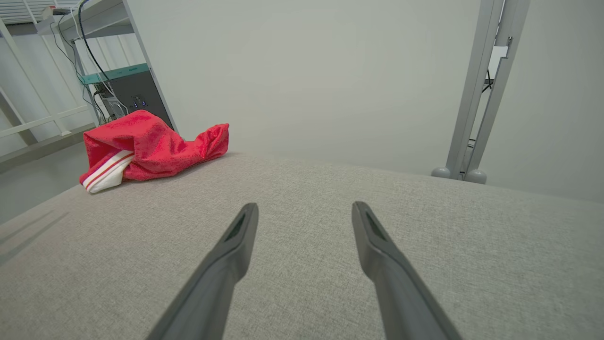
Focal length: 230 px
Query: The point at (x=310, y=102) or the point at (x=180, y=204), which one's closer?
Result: The point at (x=180, y=204)
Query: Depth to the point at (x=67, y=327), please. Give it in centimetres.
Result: 15.9cm
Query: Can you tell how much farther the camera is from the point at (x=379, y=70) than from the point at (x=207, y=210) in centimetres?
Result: 23.4cm
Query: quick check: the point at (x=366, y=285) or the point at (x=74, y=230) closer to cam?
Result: The point at (x=366, y=285)
